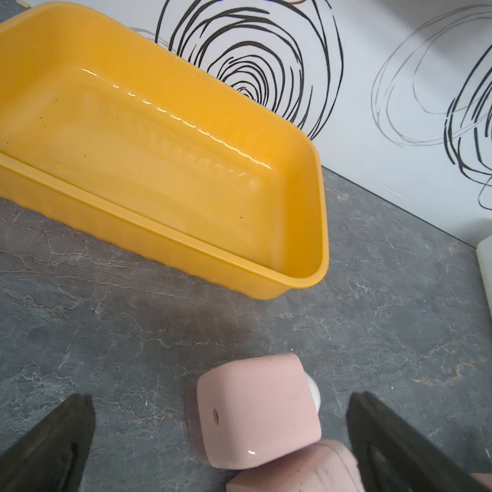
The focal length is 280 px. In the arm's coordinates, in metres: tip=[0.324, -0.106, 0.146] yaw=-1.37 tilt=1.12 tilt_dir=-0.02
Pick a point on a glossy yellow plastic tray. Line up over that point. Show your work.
Glossy yellow plastic tray: pixel (88, 127)
Where the gripper would land: (138, 428)
Gap right in the image ≈ -0.104 m
Gap up in the image ≈ 0.276 m
Image right, in the arm's axes = (cos(yaw), sin(yaw)) = (cos(-1.37), sin(-1.37)) = (0.199, -0.980)
Image up, in the arm's axes = (-sin(yaw), cos(yaw)) = (0.980, 0.199)
Move = gap right × image right + gap up × image up = -0.104 × (0.199, -0.980) + 0.276 × (0.980, 0.199) = (0.250, 0.157) m
New position = tip + move = (0.324, -0.106) + (0.250, 0.157) = (0.574, 0.051) m
Length of the move = √(0.250² + 0.157²) = 0.295 m
Lined up to begin with (within 0.02 m)? 0.295 ≥ 0.02, so no
